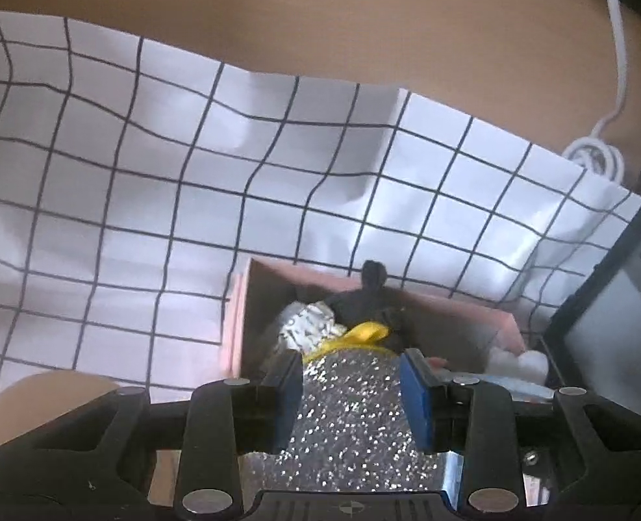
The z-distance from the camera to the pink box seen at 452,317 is 13 inches.
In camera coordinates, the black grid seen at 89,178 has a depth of 11 inches.
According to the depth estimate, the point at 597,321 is 14 inches from the camera.
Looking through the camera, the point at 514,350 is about 12 inches away.
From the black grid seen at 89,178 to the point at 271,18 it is 6 inches.
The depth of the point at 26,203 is 10 inches.
